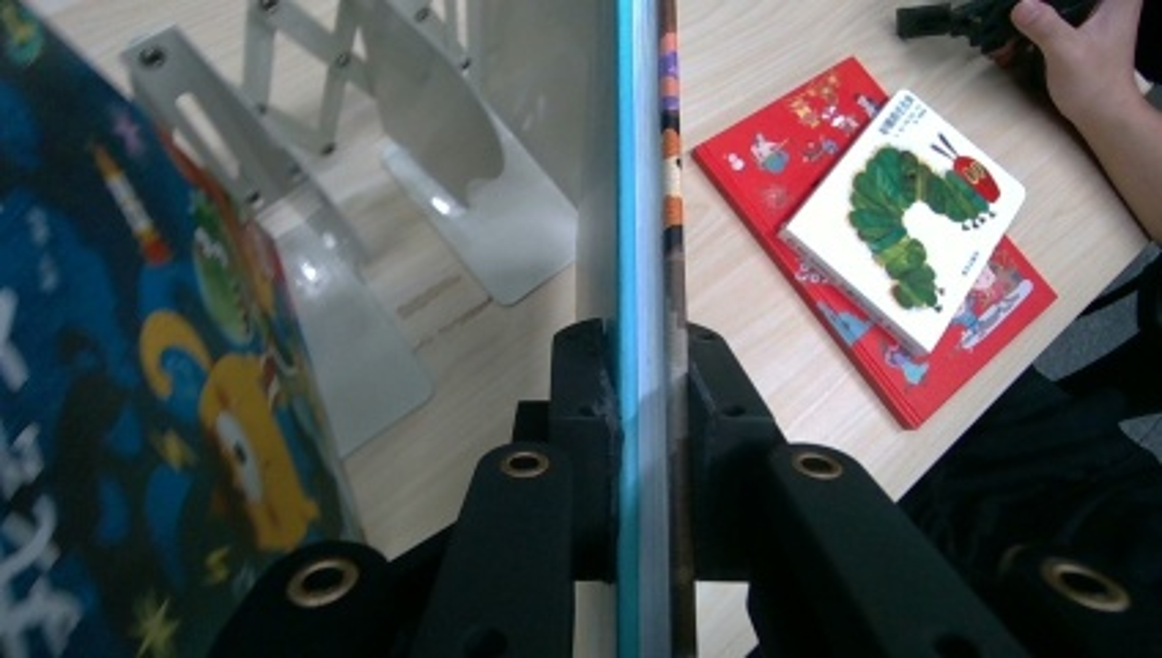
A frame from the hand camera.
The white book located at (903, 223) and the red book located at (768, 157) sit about 11 centimetres from each other.
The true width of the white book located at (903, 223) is 12 centimetres.
